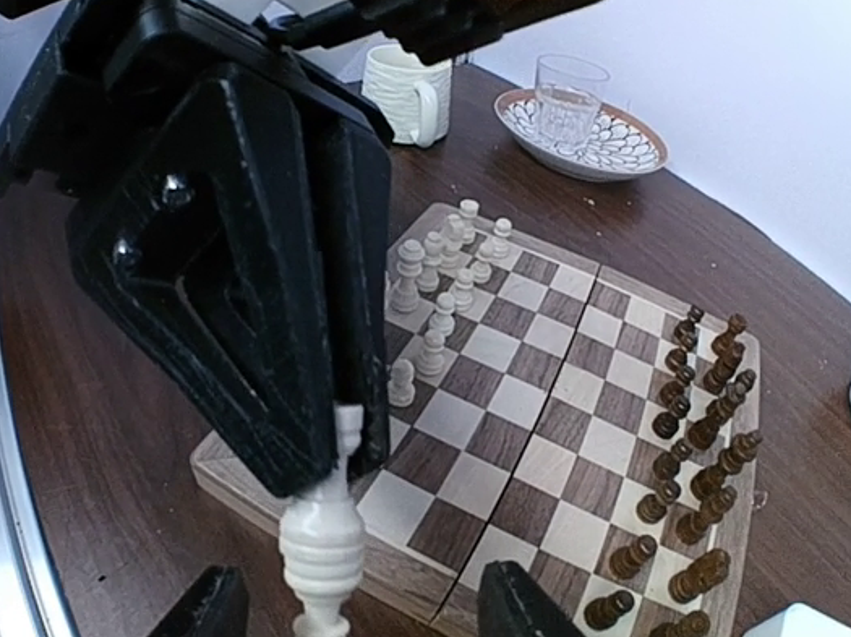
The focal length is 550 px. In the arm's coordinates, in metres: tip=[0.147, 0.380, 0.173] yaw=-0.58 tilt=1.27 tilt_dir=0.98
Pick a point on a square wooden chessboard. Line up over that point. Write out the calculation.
Square wooden chessboard: pixel (525, 449)
Spot straight below the gripper: (362, 602)
Error right in the image: about 0.091 m
Error up in the image: about 0.119 m
Image right, in the arm's axes = (cos(yaw), sin(yaw)) = (cos(-0.58), sin(-0.58)) = (0.836, -0.548)
Image up, in the arm's axes = (-sin(yaw), cos(yaw)) = (0.548, 0.836)
Move = error right * image right + error up * image up = 0.091 * (0.836, -0.548) + 0.119 * (0.548, 0.836) = (0.141, 0.050) m
New position = tip + move = (0.147, 0.380) + (0.141, 0.050) = (0.288, 0.430) m
Length of the move = sqrt(0.141^2 + 0.050^2) = 0.150 m
Lined up already (within 0.02 m)? 0.150 >= 0.02, so no
